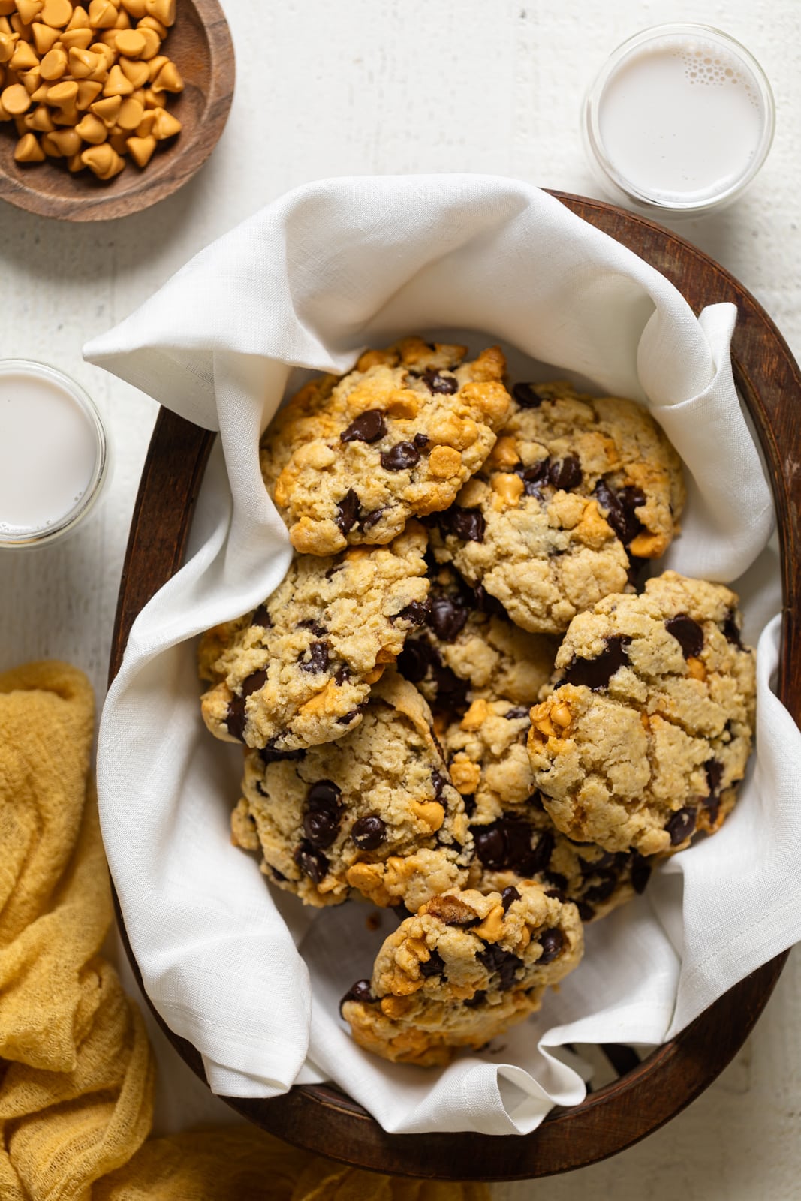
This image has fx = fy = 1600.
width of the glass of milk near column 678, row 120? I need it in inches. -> About 2.7 inches
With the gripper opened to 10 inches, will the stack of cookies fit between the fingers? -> Yes
